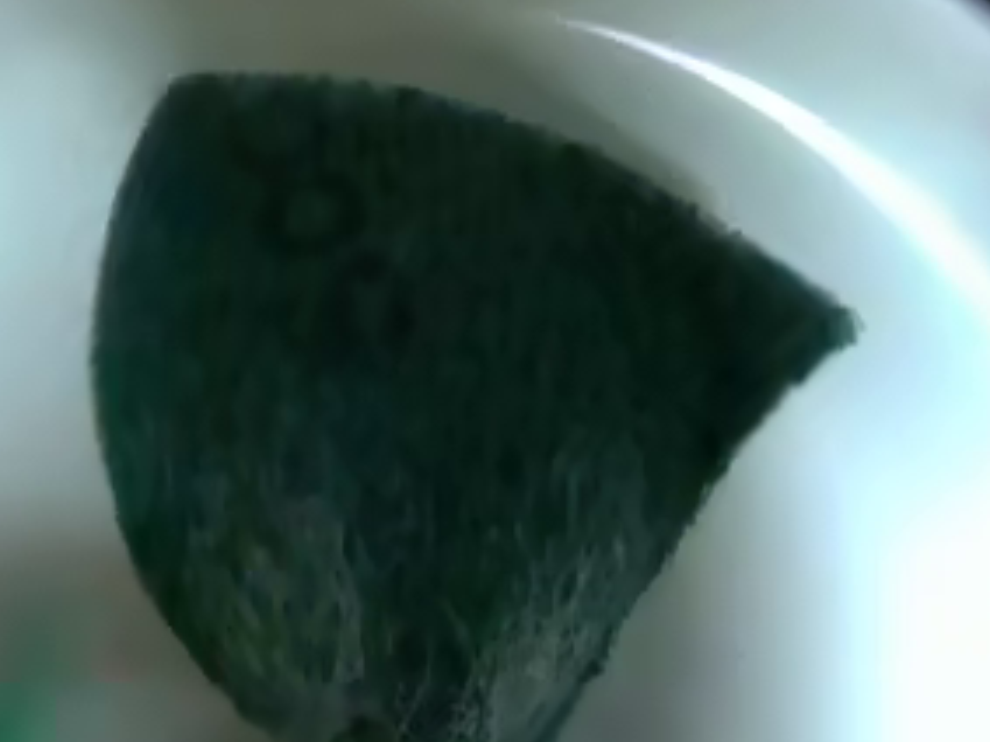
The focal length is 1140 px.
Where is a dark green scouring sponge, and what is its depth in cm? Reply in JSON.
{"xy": [411, 453], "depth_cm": 7.9}
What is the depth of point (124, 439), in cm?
8.5
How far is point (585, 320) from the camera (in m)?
0.084
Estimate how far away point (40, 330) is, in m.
0.116
